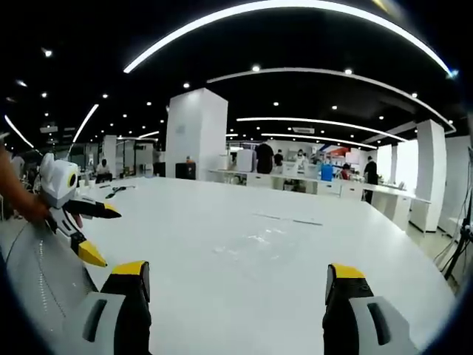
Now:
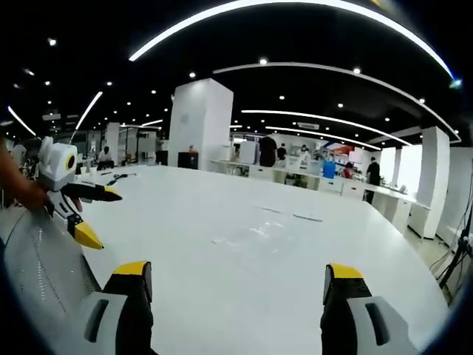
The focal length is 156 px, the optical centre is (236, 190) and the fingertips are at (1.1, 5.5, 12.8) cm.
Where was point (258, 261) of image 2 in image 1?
[259, 268]
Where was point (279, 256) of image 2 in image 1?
[280, 262]
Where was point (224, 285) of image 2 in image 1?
[226, 293]
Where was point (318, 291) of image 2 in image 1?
[319, 292]
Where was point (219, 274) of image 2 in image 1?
[220, 282]
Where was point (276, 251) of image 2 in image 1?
[276, 258]
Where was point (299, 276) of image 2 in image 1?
[301, 280]
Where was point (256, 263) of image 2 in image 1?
[257, 270]
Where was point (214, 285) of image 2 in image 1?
[216, 292]
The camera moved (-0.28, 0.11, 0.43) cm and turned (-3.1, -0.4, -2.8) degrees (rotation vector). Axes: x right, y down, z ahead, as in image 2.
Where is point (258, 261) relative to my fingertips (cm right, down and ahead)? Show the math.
Same point in image 1: (259, 268)
Lens distortion: small
Corrected for the turn = (259, 268) rotated by (3.1, 0.4, 2.8) degrees = (256, 259)
Parallax in x = 256 - 258 = -2 px, too small to triangulate
Depth ≈ 30.1 cm
Right of the camera ≈ 4.6 cm
Down from the camera ≈ 14.9 cm
From the fingertips = (right, down, depth) - fingertips = (4.6, 14.9, 30.1) - (1.1, 5.5, 12.8) = (3.5, 9.4, 17.3) cm
If I closed now, would that point be between the fingertips? no
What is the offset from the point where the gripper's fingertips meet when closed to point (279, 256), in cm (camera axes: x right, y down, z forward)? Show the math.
Same point in image 1: (280, 262)
Lens distortion: small
Corrected for the turn = (280, 262) rotated by (3.1, 0.4, 2.8) degrees = (277, 254)
Parallax in x = 277 - 279 = -2 px, too small to triangulate
Depth ≈ 32.3 cm
Right of the camera ≈ 9.8 cm
Down from the camera ≈ 14.9 cm
From the fingertips = (right, down, depth) - fingertips = (9.8, 14.9, 32.3) - (1.1, 5.5, 12.8) = (8.7, 9.4, 19.5) cm
If I closed now, would that point be between the fingertips? no
